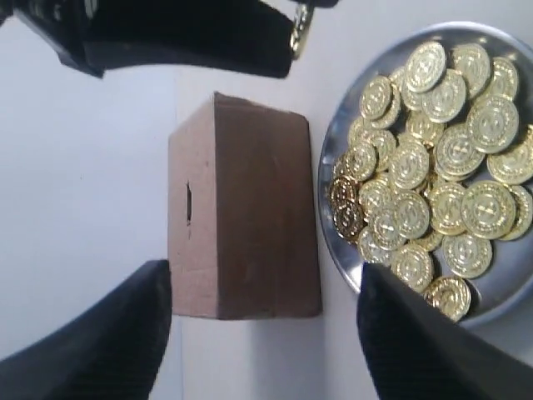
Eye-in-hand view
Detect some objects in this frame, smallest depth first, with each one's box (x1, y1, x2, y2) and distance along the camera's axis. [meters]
1. round metal tray: [318, 22, 533, 327]; 0.237 m
2. brown cardboard box: [168, 93, 321, 319]; 0.352 m

